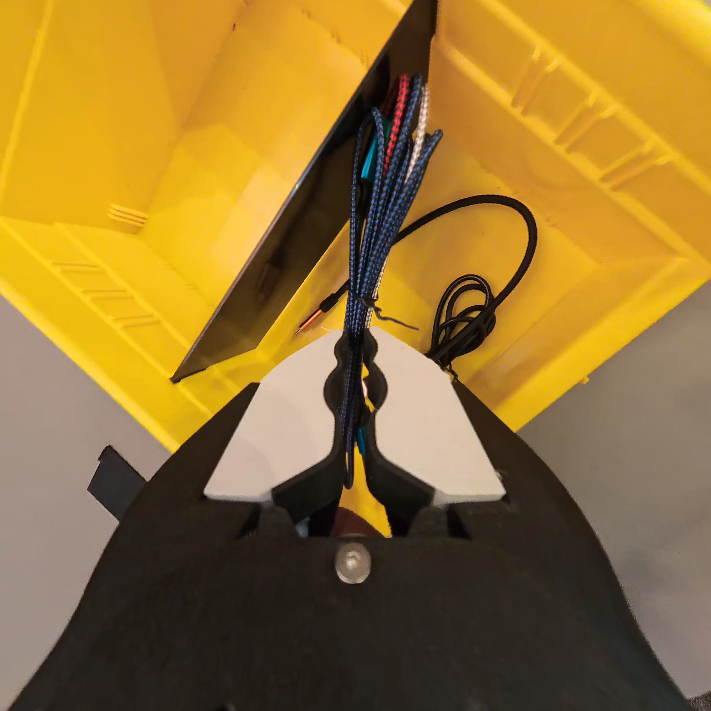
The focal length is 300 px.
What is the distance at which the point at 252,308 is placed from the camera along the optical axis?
0.554 feet

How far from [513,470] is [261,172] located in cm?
22.4

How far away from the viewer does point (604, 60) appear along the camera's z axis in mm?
87

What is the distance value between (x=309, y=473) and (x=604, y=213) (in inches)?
6.48

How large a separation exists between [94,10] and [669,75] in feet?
0.763

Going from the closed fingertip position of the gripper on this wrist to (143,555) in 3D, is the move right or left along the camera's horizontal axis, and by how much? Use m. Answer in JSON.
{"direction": "left", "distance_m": 0.038}

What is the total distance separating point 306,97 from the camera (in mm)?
185

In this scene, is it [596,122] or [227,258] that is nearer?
[596,122]

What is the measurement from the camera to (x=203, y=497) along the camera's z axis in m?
0.063

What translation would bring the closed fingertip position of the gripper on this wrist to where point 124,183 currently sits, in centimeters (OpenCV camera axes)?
(-15.7, -10.6, 6.0)

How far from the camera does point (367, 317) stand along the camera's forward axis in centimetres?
13.2

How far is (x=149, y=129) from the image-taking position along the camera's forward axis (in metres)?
0.191

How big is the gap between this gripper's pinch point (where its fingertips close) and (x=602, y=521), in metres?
0.212

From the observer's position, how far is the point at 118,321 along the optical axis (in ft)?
0.536

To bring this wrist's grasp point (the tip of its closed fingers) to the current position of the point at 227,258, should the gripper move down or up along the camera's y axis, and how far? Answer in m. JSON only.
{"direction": "up", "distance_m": 0.062}

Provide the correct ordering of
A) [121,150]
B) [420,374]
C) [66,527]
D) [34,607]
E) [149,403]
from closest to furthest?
[420,374]
[149,403]
[121,150]
[66,527]
[34,607]

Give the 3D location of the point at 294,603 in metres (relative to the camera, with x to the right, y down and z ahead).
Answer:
(-0.009, 0.037, 0.045)

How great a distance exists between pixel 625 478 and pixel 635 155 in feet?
0.618

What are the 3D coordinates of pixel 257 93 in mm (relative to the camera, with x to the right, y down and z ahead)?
(-63, -168, 191)

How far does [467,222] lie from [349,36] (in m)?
0.118

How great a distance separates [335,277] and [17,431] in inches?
16.28

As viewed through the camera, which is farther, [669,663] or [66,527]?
[66,527]

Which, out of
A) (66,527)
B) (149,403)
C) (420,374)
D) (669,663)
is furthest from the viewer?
(66,527)

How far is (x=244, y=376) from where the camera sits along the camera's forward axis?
0.641 feet

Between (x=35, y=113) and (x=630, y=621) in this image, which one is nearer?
(x=630, y=621)

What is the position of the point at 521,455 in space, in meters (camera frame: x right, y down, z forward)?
(0.040, 0.024, 0.071)

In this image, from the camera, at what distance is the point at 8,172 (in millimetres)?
157
